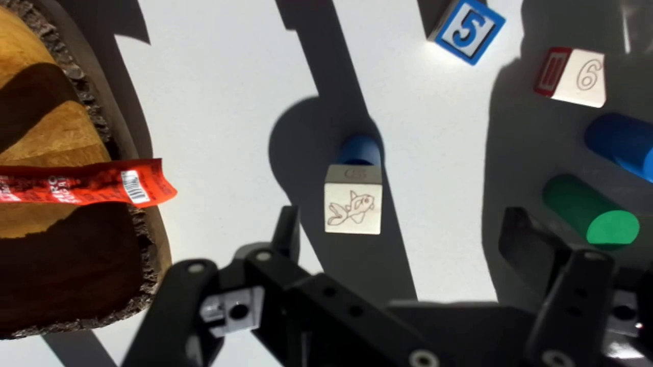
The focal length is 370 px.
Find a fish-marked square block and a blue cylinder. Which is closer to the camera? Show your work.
Fish-marked square block: pixel (353, 208), depth ≈ 19.9 cm
Blue cylinder: pixel (359, 150), depth ≈ 24.6 cm
Compare the depths: 19.9 < 24.6
Closer: fish-marked square block
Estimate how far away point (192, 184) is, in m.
0.305
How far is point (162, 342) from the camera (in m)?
0.081
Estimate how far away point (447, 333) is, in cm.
8.6
